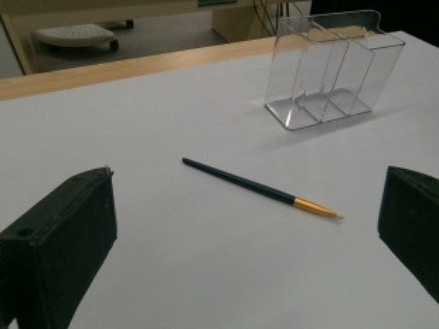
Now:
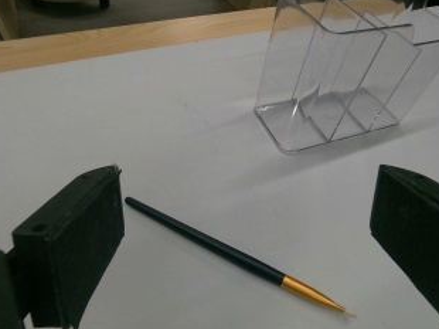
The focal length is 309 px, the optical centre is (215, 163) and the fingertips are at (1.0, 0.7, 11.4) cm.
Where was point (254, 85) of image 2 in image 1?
[261, 89]
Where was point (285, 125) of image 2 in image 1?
[288, 112]
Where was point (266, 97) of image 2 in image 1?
[272, 96]
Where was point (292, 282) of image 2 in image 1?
[301, 202]
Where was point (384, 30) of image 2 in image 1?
[348, 40]
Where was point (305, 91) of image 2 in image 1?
[298, 92]
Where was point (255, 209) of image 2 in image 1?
[271, 164]
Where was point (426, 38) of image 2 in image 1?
[377, 45]
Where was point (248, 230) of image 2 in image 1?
[267, 175]
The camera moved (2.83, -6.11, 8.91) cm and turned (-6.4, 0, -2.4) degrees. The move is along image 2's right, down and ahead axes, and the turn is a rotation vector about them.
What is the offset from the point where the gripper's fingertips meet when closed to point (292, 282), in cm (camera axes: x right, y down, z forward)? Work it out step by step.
In image 1: (301, 202)
Lens distortion: small
With the camera's turn undone = (301, 202) rotated by (6.4, 0, 2.4) degrees = (299, 171)
Parallax in y = 171 - 282 = -111 px
Pixels from centre = 171 - 163 = 8 px
Depth = (focal length * move down - pixels from centre * move ahead) / parallax = (309 * (-6.11) - 8 * 8.91) / (-111) = (-1887.99 - 71.28) / (-111) = -1959.27 / (-111) = 17.7 cm
Right of the camera = (x - centre x) * depth / focal length = (292 - 215) * 17.7 / 309 = 4.4 cm
Down from the camera = (y - centre y) * depth / focal length = (282 - 163) * 17.7 / 309 = 6.8 cm
Offset = (right, down, depth) - fingertips = (4.4, 6.8, 17.7) - (1.0, 0.7, 11.4) = (3.4, 6.1, 6.3) cm
Between the fingers? no
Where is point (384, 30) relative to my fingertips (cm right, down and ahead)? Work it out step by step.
In image 1: (348, 40)
Lens distortion: small
With the camera's turn undone = (348, 40) rotated by (6.4, 0, 2.4) degrees = (361, 4)
Parallax in y = 4 - 30 = -26 px
Pixels from centre = 4 - 163 = -159 px
Depth = (focal length * move down - pixels from centre * move ahead) / parallax = (309 * (-6.11) - (-159) * 8.91) / (-26) = (-1887.99 - (-1416.69)) / (-26) = -471.3 / (-26) = 18.1 cm
Right of the camera = (x - centre x) * depth / focal length = (384 - 215) * 18.1 / 309 = 9.9 cm
Down from the camera = (y - centre y) * depth / focal length = (30 - 163) * 18.1 / 309 = -7.8 cm
Offset = (right, down, depth) - fingertips = (9.9, -7.8, 18.1) - (1.0, 0.7, 11.4) = (8.9, -8.5, 6.7) cm
Between the fingers? no
